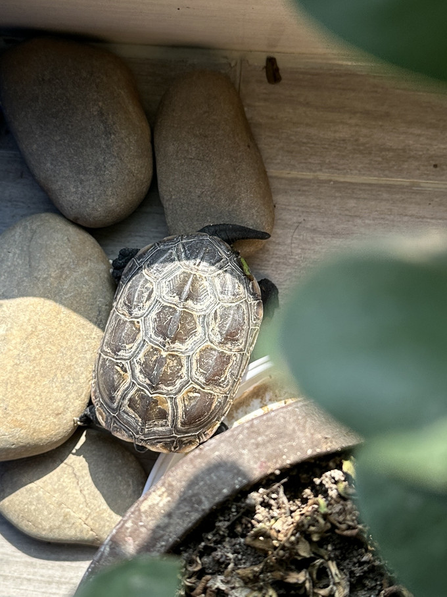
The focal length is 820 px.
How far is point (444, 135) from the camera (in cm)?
46.9
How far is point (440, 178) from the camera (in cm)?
47.2
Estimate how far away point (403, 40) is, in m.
0.230
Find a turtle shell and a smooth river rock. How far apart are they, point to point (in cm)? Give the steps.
Turtle shell: at (177, 343), depth ~ 42.4 cm
Smooth river rock: at (209, 159), depth ~ 45.3 cm
Difference across the image ~ 10.2 cm
Depth difference = 45.3 - 42.4 = 2.9 cm
Straight-line distance = sqrt(difference across the image**2 + depth difference**2) = sqrt(10.2**2 + 2.9**2) = 10.6 cm
